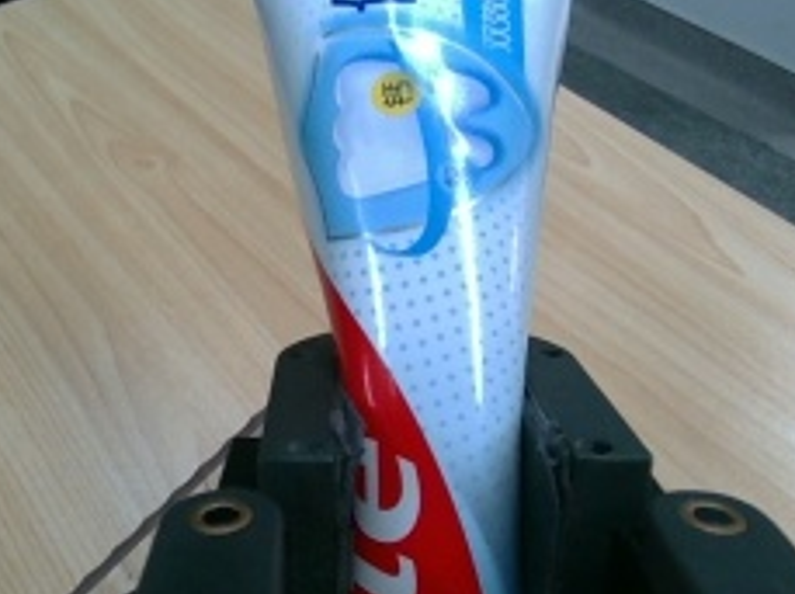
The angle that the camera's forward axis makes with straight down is 41 deg.
